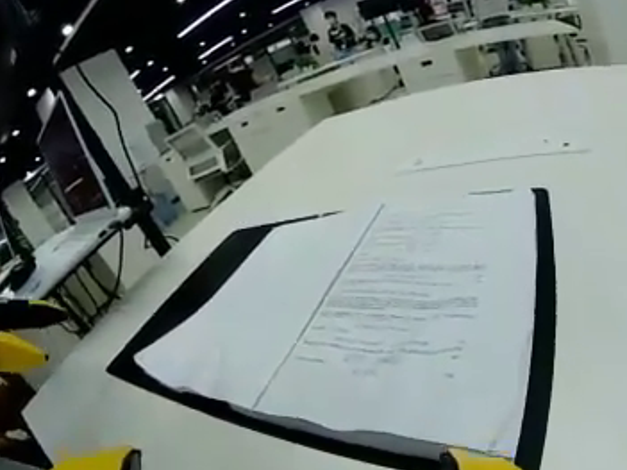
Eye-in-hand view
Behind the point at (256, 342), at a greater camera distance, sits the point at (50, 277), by 20 cm.
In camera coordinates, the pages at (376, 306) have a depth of 31 cm.
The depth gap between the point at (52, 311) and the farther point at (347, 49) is 476 cm.
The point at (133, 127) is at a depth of 422 cm.
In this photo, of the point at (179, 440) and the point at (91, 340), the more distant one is the point at (91, 340).
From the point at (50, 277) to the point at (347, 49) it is 542 cm.
